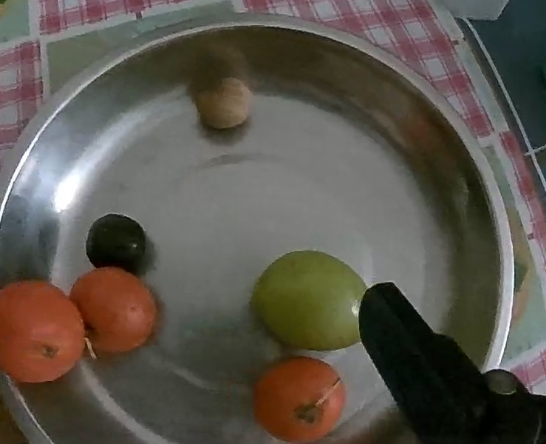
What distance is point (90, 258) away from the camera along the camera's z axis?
184mm

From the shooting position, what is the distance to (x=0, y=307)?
0.140m

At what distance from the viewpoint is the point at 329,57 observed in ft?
0.685

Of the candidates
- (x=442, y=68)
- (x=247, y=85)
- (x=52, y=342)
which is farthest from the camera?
(x=442, y=68)

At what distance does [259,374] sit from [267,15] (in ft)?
0.543

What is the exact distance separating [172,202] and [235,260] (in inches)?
1.57

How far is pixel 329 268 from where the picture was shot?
0.176 m

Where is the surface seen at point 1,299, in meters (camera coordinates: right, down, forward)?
(-0.096, 0.031, 0.142)

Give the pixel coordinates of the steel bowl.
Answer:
[451,123]

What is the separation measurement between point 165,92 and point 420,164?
0.427 feet

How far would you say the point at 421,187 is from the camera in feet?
0.703

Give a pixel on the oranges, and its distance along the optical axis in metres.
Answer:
[32,330], 0.138 metres

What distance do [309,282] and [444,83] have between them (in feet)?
0.491

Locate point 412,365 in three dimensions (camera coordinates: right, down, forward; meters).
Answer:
(0.031, 0.031, 0.092)

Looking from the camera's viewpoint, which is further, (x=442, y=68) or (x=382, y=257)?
(x=442, y=68)

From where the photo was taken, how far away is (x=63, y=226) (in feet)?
0.633

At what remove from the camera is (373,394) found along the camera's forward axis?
194mm

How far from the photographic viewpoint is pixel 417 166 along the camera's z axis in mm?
214

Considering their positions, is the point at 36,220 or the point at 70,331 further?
the point at 36,220
